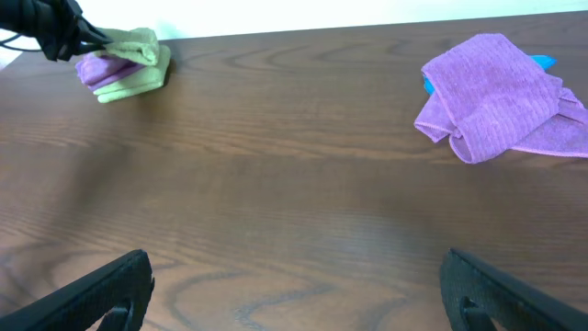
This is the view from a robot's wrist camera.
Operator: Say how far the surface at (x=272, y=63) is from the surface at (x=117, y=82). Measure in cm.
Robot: 32.3
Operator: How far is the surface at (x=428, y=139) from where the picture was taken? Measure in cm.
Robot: 42.3
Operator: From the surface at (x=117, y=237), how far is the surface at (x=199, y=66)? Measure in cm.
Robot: 38.8
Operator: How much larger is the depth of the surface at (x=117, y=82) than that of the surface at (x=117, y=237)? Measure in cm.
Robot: 18.2
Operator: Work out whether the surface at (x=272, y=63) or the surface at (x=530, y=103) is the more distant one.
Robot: surface at (x=272, y=63)
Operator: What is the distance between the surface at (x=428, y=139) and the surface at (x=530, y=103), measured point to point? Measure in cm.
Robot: 12.6
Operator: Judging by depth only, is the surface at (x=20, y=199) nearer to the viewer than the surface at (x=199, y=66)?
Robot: Yep
